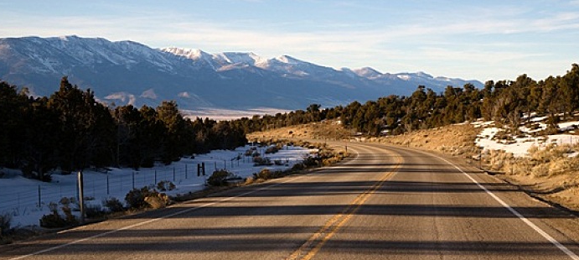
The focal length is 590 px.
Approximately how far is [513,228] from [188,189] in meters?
18.8

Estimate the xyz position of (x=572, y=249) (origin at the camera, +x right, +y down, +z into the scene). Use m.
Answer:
(5.15, 2.17, 10.94)

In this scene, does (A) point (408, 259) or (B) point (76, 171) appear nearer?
(A) point (408, 259)

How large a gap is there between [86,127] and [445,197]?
886 inches

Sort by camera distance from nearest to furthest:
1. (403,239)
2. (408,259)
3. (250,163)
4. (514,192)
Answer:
(408,259), (403,239), (514,192), (250,163)

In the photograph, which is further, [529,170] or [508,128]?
[508,128]

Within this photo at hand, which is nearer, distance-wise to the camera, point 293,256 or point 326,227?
point 293,256

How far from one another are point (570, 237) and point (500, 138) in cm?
5534

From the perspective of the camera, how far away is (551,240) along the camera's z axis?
11874mm

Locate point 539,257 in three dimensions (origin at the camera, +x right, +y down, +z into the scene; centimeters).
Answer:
(425, 216, 1021)

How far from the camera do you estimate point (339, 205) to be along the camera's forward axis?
702 inches

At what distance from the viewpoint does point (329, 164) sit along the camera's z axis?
4435cm

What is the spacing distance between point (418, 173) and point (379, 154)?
23.9 meters

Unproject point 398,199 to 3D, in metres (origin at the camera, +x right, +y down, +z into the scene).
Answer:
(3.60, 2.29, 19.75)

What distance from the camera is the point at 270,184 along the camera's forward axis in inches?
1049

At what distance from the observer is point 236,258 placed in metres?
9.86

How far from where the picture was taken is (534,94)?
77385 millimetres

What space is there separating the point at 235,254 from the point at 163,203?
9.47m

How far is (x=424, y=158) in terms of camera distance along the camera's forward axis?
50131mm

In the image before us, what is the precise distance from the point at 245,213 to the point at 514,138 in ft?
172

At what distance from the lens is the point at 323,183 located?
2687cm

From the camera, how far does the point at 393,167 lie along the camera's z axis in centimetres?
3915

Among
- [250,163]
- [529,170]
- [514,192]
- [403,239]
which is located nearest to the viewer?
[403,239]
